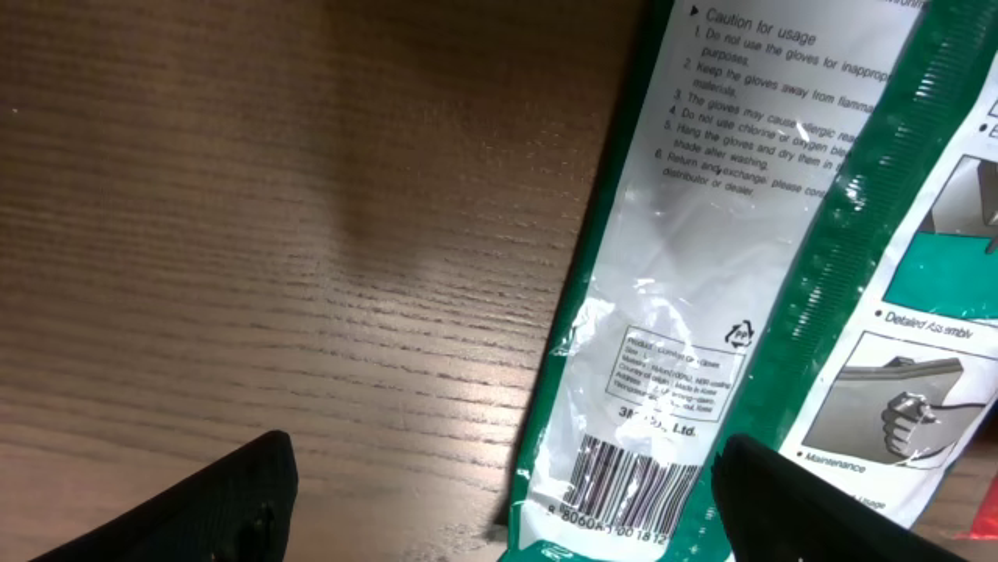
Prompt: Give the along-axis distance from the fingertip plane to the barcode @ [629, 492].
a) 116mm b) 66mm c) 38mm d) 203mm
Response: c)

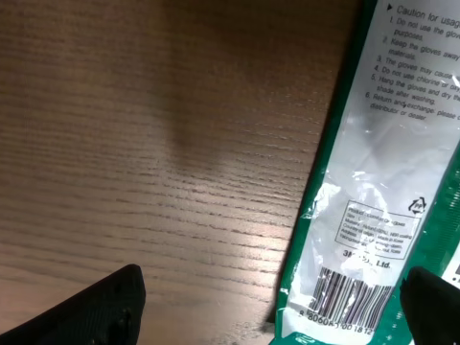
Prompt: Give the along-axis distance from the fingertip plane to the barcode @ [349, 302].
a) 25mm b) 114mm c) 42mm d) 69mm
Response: c)

